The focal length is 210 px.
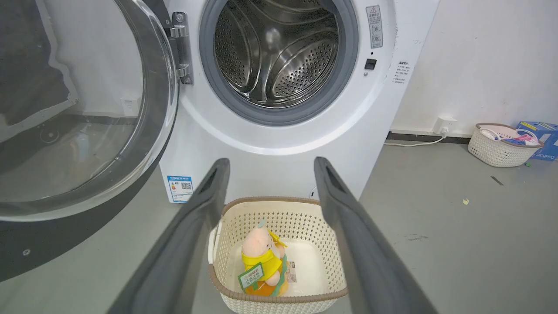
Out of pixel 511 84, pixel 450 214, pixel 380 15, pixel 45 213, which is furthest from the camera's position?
pixel 511 84

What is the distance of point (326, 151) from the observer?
1.894 ft

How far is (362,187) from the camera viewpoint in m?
0.661

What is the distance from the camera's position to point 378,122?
1.753ft

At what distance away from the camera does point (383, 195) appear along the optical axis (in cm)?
83.1

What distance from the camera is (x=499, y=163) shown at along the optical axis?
3.481 ft

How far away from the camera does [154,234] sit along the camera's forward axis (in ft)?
1.996

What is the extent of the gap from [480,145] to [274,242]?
1.300 m

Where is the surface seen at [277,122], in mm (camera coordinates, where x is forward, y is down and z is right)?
(550, -76, 2)

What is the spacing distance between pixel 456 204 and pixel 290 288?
0.751 m

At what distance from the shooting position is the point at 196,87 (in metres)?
0.491

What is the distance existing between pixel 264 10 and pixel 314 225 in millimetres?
714

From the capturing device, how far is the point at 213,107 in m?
0.521

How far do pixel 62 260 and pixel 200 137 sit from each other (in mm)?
480

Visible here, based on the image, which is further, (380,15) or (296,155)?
(296,155)

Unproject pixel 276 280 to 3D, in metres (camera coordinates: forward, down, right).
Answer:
(0.453, 0.276, -0.001)

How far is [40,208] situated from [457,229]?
3.390 ft

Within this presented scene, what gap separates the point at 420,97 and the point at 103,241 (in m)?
1.430

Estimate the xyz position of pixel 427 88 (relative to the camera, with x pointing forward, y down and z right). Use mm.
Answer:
(1053, -322, 764)

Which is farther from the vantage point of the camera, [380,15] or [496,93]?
[496,93]

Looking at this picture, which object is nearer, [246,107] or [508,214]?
[246,107]

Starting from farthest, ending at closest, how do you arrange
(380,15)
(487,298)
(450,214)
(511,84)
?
1. (511,84)
2. (450,214)
3. (487,298)
4. (380,15)

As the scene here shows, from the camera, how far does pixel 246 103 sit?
1.762ft
